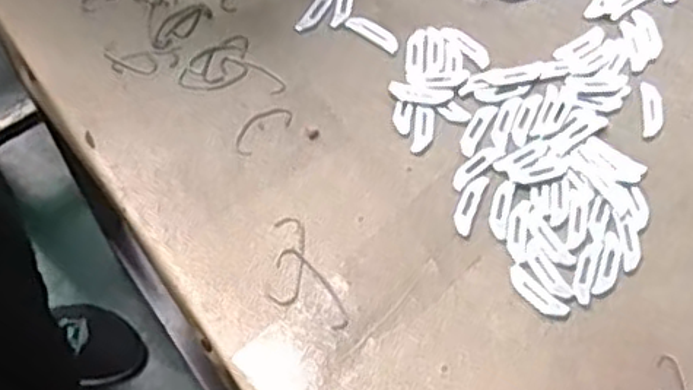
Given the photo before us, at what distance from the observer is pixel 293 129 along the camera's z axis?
461 millimetres

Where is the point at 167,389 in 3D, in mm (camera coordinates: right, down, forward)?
(-251, 272, 1187)

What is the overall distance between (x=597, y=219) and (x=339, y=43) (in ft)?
0.58

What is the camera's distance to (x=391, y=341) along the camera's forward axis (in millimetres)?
403

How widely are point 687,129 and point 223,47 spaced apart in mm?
268

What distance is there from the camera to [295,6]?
1.641ft

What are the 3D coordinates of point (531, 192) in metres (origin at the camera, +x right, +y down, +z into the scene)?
(0.099, -0.002, 0.440)

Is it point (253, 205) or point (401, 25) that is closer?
point (253, 205)

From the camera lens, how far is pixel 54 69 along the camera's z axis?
47.5 centimetres

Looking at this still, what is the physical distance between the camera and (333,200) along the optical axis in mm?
439

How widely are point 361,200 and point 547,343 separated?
120mm

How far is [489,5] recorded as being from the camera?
19.76 inches

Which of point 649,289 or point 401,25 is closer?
point 649,289

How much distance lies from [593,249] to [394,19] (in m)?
0.18

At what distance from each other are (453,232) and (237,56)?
162mm

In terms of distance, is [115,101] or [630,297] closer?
[630,297]

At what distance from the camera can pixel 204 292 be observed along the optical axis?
1.352 ft

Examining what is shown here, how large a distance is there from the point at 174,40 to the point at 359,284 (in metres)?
0.18

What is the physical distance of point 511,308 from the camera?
1.350 feet

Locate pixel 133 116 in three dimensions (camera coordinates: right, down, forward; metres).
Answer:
(-0.116, -0.043, 0.462)

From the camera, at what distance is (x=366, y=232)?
0.43 m
